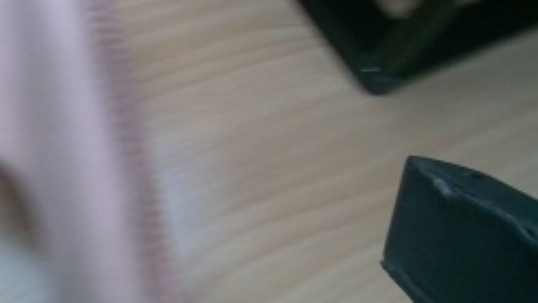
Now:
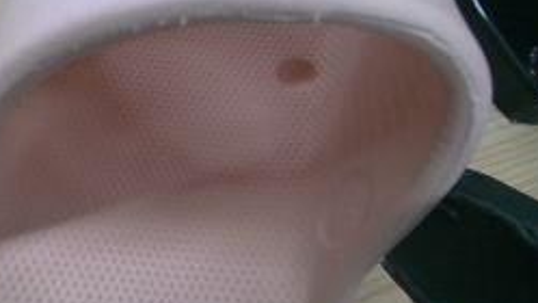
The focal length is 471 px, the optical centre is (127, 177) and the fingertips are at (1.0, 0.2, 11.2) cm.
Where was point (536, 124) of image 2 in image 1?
[387, 95]
